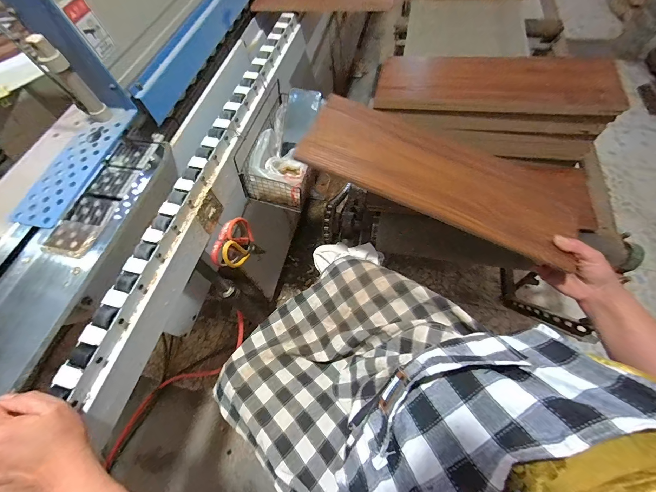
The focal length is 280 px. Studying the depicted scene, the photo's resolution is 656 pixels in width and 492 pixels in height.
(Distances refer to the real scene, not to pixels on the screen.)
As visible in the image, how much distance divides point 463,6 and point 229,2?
2.697ft

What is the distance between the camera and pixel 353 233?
28.68 inches

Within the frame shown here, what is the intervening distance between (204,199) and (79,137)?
203 mm

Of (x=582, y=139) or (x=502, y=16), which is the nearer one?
(x=582, y=139)

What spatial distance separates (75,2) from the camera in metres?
0.36

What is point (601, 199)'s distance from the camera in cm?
70.8

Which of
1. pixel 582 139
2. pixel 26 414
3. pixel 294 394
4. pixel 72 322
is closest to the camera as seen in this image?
pixel 26 414

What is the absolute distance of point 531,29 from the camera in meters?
1.18

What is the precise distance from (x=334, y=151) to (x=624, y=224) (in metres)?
1.93

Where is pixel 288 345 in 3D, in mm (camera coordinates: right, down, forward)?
(-78, 198, 560)

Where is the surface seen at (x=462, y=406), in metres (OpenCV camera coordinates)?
(0.118, 0.140, 0.247)

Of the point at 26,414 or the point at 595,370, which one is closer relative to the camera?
the point at 595,370

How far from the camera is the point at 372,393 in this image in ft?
1.39

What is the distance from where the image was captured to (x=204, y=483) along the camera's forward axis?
1.03 m

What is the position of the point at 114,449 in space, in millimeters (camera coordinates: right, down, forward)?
(-802, 764, 1058)

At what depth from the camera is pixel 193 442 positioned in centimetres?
110.1

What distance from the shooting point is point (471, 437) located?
23.0 cm

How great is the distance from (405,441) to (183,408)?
125.5 centimetres

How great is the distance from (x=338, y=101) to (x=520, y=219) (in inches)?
14.81

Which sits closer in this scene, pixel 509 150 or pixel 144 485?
pixel 509 150

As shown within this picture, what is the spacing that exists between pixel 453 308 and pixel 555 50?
4.347 ft

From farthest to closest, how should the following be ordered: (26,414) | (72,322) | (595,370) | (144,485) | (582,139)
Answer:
1. (144,485)
2. (582,139)
3. (72,322)
4. (26,414)
5. (595,370)

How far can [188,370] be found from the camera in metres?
1.25
